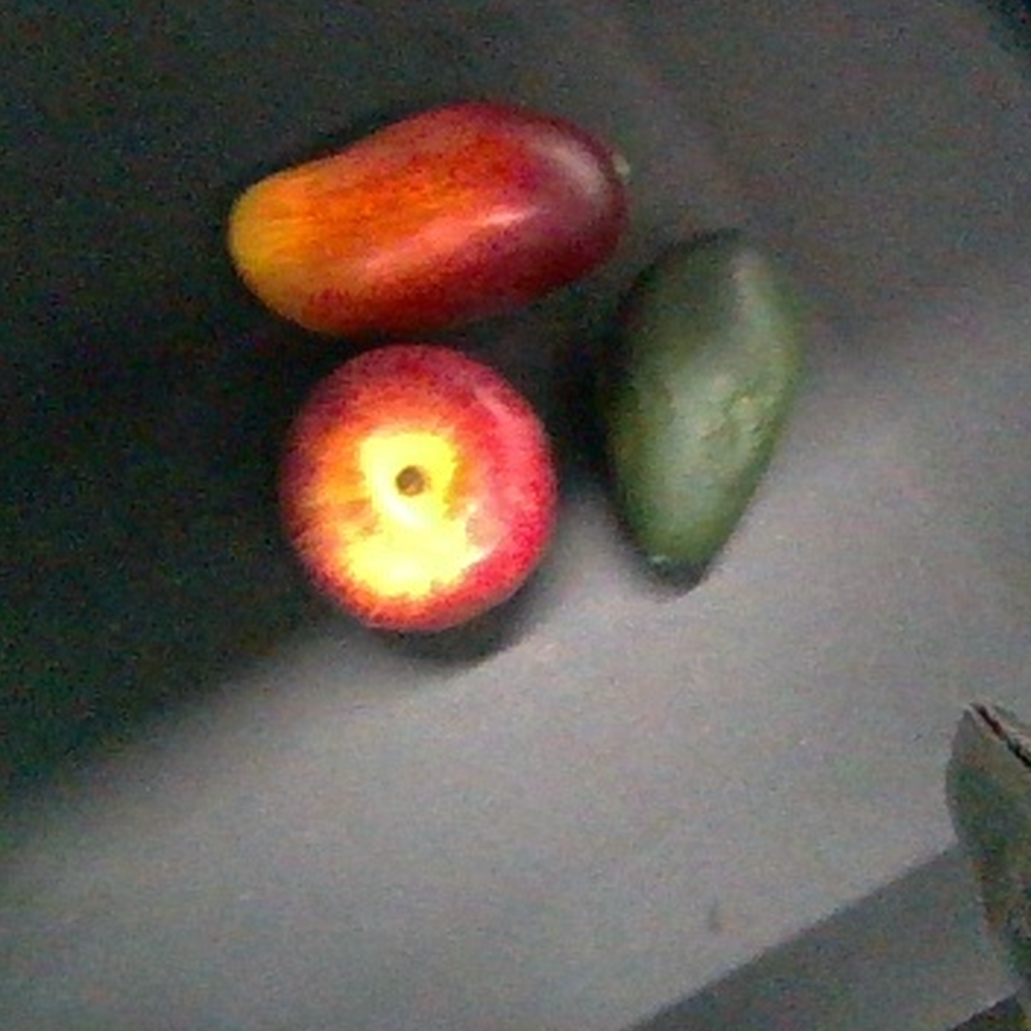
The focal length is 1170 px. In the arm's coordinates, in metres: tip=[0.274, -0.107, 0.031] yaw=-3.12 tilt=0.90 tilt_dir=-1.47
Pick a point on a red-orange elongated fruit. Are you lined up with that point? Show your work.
Red-orange elongated fruit: pixel (432, 218)
Spot straight below the gripper: (478, 878)
Gap right in the image: about -0.009 m
Gap up in the image: about 0.174 m
Image right, in the arm's axes = (cos(yaw), sin(yaw)) = (cos(-3.12), sin(-3.12)) = (-1.000, -0.022)
Image up, in the arm's axes = (-sin(yaw), cos(yaw)) = (0.022, -1.000)
Move = gap right * image right + gap up * image up = -0.009 * (-1.000, -0.022) + 0.174 * (0.022, -1.000) = (0.013, -0.174) m
New position = tip + move = (0.274, -0.107) + (0.013, -0.174) = (0.287, -0.281) m
Length of the move = sqrt(0.013^2 + (-0.174)^2) = 0.174 m
Lined up (within 0.02 m)? 0.174 >= 0.02, so no
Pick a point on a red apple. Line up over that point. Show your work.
Red apple: pixel (417, 490)
Spot straight below the gripper: (478, 878)
Gap right in the image: about -0.014 m
Gap up in the image: about 0.090 m
Image right, in the arm's axes = (cos(yaw), sin(yaw)) = (cos(-3.12), sin(-3.12)) = (-1.000, -0.022)
Image up, in the arm's axes = (-sin(yaw), cos(yaw)) = (0.022, -1.000)
Move = gap right * image right + gap up * image up = -0.014 * (-1.000, -0.022) + 0.090 * (0.022, -1.000) = (0.016, -0.090) m
New position = tip + move = (0.274, -0.107) + (0.016, -0.090) = (0.290, -0.197) m
Length of the move = sqrt(0.016^2 + (-0.090)^2) = 0.091 m
Already lined up (within 0.02 m)? 0.091 >= 0.02, so no
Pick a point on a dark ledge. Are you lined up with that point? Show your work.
Dark ledge: pixel (842, 994)
Spot straight below the gripper: (478, 878)
Gap right in the image: about 0.100 m
Gap up in the image: about -0.030 m
Image right, in the arm's axes = (cos(yaw), sin(yaw)) = (cos(-3.12), sin(-3.12)) = (-1.000, -0.022)
Image up, in the arm's axes = (-sin(yaw), cos(yaw)) = (0.022, -1.000)
Move = gap right * image right + gap up * image up = 0.100 * (-1.000, -0.022) + (-0.030) * (0.022, -1.000) = (-0.101, 0.028) m
New position = tip + move = (0.274, -0.107) + (-0.101, 0.028) = (0.173, -0.079) m
Length of the move = sqrt((-0.101)^2 + 0.028^2) = 0.105 m
Lined up (within 0.02 m)? 0.105 >= 0.02, so no
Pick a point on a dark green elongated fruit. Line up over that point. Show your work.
Dark green elongated fruit: pixel (695, 402)
Spot straight below the gripper: (478, 878)
Gap right in the image: about 0.061 m
Gap up in the image: about 0.120 m
Image right, in the arm's axes = (cos(yaw), sin(yaw)) = (cos(-3.12), sin(-3.12)) = (-1.000, -0.022)
Image up, in the arm's axes = (-sin(yaw), cos(yaw)) = (0.022, -1.000)
Move = gap right * image right + gap up * image up = 0.061 * (-1.000, -0.022) + 0.120 * (0.022, -1.000) = (-0.058, -0.121) m
New position = tip + move = (0.274, -0.107) + (-0.058, -0.121) = (0.216, -0.228) m
Length of the move = sqrt((-0.058)^2 + (-0.121)^2) = 0.134 m
Already lined up (within 0.02 m)? 0.134 >= 0.02, so no
